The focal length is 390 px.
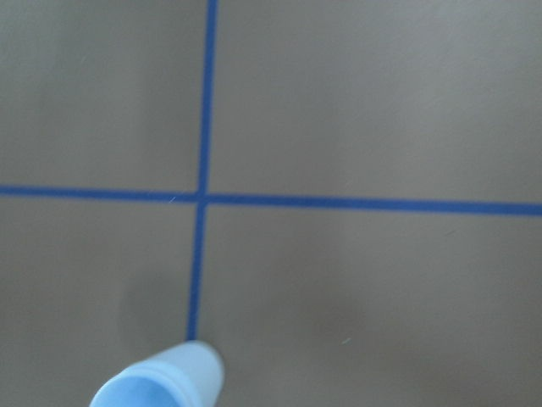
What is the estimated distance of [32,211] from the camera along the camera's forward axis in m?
0.390

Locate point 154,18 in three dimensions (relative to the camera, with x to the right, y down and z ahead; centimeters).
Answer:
(-11.1, -17.5, 37.2)

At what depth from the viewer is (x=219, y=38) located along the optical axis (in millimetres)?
360

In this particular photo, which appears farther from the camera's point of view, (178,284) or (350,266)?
(178,284)

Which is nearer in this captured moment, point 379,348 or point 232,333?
point 379,348

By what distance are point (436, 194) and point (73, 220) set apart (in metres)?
0.336

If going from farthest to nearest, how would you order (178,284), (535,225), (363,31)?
(178,284) > (363,31) > (535,225)

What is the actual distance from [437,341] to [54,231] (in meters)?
0.365

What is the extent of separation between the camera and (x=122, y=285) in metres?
0.370

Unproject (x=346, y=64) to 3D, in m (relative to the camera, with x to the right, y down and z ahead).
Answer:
(0.066, -0.119, 0.339)

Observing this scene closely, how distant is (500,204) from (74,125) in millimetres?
392

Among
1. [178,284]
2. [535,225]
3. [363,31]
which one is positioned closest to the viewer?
[535,225]

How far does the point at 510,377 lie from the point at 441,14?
11.82 inches

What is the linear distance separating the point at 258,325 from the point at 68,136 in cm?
26.0

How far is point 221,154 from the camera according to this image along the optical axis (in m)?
0.357

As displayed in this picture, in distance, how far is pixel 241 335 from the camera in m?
0.348

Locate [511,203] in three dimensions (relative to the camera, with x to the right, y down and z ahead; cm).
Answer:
(19.2, 0.1, 31.3)

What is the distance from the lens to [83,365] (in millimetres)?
375

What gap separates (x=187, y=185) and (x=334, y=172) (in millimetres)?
135

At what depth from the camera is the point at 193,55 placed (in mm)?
364

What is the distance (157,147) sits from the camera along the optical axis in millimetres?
368

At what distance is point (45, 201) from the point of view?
38.8cm

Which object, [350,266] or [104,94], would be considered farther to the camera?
[104,94]
